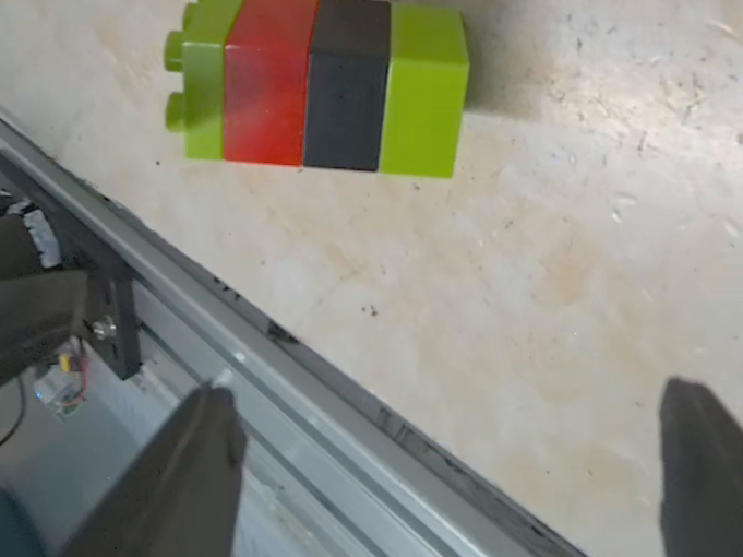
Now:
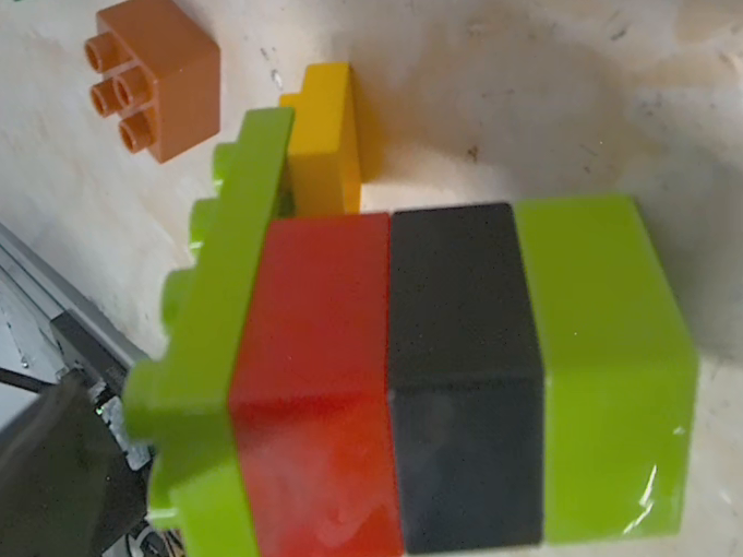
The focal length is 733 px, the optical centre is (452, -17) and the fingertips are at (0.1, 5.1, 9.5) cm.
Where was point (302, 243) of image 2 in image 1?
out of view
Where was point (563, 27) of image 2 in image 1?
out of view
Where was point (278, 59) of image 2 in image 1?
out of view
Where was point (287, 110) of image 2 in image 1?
out of view
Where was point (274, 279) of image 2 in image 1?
[251, 7]
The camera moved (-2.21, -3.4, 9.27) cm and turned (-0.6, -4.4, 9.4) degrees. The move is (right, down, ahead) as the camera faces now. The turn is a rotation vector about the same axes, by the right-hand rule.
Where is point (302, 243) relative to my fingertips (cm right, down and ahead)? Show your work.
Match in image 1: out of view, so can't triangulate
Depth: about 11.1 cm
Right of the camera: about -2.3 cm
Down from the camera: about 3.6 cm
Offset = (right, down, depth) - fingertips = (-2.3, 3.6, 11.1) - (0.1, 5.1, 9.5) = (-2.4, -1.5, 1.6) cm
Between the fingers? no
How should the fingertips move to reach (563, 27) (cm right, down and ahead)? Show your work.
Match in image 1: out of view, so can't triangulate
Depth: about 11.3 cm
Right of the camera = (x - centre x) * depth / focal length = (563 - 452) * 11.3 / 733 = 1.7 cm
Down from the camera = (y - centre y) * depth / focal length = (27 - (-17)) * 11.3 / 733 = 0.7 cm
Offset = (right, down, depth) - fingertips = (1.7, 0.7, 11.3) - (0.1, 5.1, 9.5) = (1.6, -4.4, 1.8) cm
Between the fingers? no
